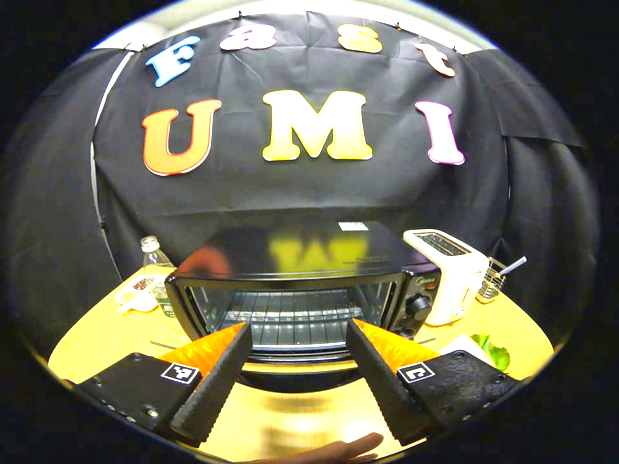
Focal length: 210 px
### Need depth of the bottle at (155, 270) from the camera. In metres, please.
approx. 0.25 meters

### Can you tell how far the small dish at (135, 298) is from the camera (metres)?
approx. 0.36 meters

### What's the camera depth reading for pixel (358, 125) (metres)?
approx. 0.59 meters

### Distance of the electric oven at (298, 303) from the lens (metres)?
approx. 0.36 meters

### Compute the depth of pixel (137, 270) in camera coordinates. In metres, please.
approx. 0.63 meters

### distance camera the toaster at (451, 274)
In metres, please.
approx. 0.27 meters

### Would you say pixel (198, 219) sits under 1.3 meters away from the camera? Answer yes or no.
yes

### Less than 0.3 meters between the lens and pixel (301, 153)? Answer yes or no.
no

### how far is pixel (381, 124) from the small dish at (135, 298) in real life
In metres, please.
approx. 0.95 meters

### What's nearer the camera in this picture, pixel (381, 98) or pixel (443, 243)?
pixel (443, 243)

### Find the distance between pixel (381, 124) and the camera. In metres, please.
approx. 0.59 meters

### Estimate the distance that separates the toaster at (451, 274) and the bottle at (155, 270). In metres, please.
approx. 0.47 meters

